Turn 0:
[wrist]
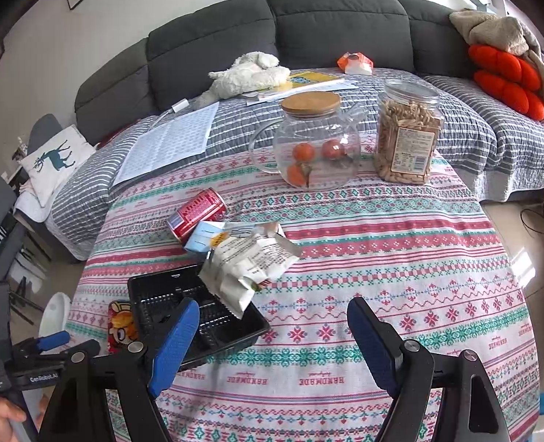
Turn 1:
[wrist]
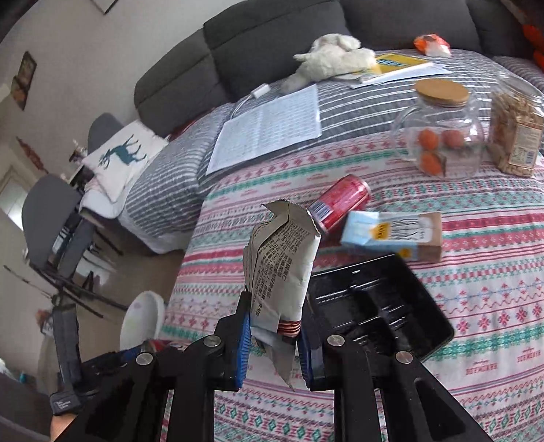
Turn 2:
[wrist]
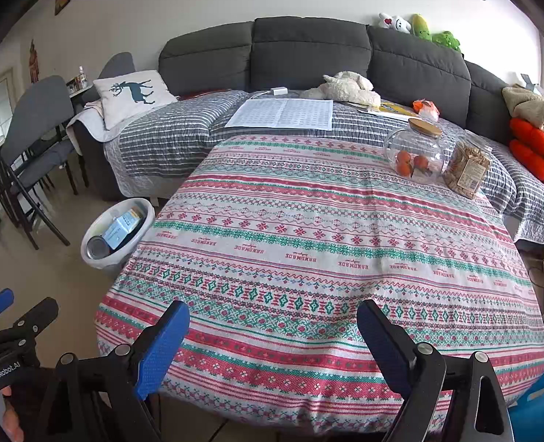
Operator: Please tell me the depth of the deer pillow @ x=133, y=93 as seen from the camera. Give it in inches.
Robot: 30.5in
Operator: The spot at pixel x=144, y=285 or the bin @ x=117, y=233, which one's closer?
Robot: the spot at pixel x=144, y=285
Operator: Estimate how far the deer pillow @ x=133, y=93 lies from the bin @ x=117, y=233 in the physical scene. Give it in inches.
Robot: 33.3in
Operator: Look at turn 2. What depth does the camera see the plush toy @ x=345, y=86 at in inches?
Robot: 26.1in
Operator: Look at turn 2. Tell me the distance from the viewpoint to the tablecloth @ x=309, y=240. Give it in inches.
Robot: 12.4in
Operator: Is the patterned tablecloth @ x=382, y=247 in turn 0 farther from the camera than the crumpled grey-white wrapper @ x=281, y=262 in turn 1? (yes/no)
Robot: yes
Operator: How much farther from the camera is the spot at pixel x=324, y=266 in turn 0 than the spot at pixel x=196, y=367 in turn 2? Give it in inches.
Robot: 2.4in
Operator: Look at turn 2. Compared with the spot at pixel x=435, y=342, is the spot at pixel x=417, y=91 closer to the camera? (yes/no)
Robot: no
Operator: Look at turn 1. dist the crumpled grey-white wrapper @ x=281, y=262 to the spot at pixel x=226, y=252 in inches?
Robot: 11.8in
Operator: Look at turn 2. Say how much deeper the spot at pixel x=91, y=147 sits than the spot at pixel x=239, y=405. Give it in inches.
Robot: 23.4in
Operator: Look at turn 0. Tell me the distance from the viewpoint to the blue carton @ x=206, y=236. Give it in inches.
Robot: 11.0in
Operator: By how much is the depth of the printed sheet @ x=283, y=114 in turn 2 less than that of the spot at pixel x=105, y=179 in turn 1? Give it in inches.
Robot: 7.4in
